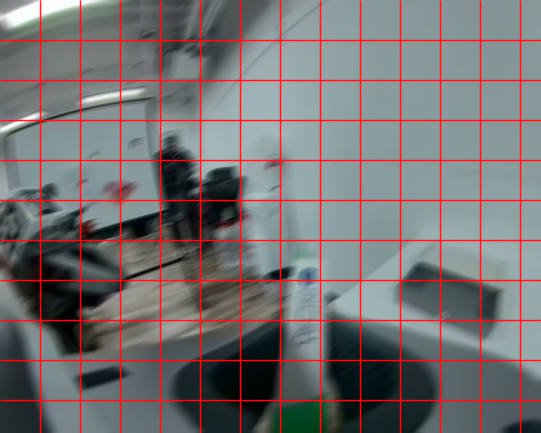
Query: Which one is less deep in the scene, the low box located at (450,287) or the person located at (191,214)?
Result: low box
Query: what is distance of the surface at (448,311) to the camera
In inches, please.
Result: 9.9
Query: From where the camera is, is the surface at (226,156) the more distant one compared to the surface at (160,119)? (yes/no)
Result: No.
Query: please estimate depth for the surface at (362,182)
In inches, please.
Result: 35.0
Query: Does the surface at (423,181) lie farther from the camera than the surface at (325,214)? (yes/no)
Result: No.
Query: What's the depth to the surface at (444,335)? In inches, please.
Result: 9.4
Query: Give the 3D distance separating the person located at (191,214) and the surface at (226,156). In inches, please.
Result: 36.3
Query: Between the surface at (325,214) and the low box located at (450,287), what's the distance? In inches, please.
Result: 34.5
